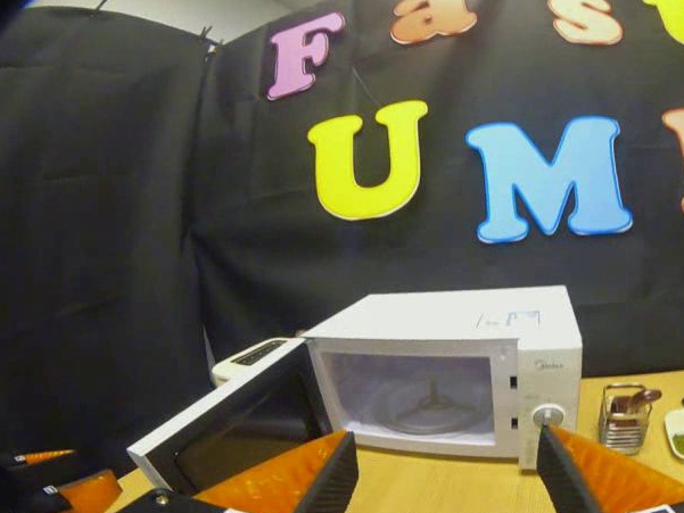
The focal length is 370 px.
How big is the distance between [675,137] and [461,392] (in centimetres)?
79.0

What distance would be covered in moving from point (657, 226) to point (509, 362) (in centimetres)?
54.1

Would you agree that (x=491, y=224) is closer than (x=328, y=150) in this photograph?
Yes

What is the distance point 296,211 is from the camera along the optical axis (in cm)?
98.5

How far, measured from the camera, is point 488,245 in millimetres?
762

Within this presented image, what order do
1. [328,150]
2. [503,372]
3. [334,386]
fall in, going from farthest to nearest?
[328,150]
[334,386]
[503,372]

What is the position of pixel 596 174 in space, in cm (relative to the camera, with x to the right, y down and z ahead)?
(53.5, -21.9, 63.4)

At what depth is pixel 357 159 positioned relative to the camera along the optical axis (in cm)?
90.7

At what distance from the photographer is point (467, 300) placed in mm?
648

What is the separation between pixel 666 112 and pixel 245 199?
3.777 feet

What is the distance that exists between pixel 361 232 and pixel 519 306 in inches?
18.20

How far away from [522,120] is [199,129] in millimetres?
1052

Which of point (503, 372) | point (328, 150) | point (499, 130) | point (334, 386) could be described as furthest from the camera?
point (328, 150)

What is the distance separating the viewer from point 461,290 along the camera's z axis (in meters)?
0.796

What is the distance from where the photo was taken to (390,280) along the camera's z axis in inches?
34.45

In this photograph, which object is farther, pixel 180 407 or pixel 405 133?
pixel 180 407

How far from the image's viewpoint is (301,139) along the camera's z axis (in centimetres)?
98.3

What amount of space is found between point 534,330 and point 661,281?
0.448 meters

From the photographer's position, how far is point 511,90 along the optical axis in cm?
71.8

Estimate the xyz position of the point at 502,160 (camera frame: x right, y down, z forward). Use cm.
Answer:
(34.6, -25.2, 73.9)

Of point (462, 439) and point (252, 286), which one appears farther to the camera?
point (252, 286)

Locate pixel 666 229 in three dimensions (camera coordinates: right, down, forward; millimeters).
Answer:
(679, -86, 552)

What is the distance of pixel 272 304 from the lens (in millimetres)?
1023
